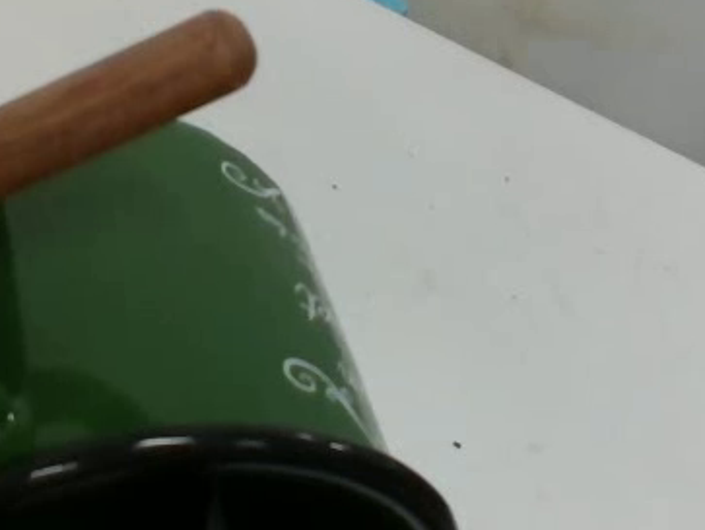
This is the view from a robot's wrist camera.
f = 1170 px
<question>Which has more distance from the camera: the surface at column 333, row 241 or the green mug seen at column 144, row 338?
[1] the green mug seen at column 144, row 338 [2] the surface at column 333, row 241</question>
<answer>2</answer>
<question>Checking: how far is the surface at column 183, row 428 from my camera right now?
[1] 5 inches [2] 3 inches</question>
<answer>1</answer>
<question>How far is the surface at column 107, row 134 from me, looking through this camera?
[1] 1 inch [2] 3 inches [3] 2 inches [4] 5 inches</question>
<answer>4</answer>
